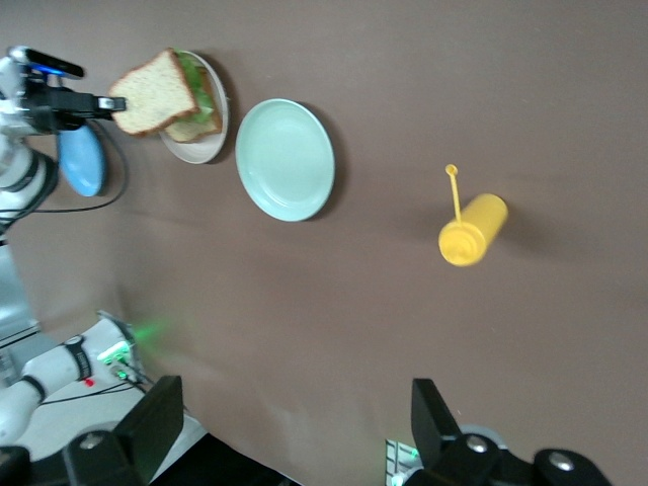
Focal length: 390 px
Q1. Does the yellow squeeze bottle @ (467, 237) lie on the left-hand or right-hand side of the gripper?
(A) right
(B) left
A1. (A) right

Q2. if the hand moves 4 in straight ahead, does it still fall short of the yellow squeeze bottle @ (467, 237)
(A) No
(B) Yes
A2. (B) Yes

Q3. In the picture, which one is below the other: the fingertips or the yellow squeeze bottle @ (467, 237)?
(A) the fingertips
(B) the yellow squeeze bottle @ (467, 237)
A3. (A) the fingertips

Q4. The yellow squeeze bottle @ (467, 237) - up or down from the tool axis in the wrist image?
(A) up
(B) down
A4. (A) up

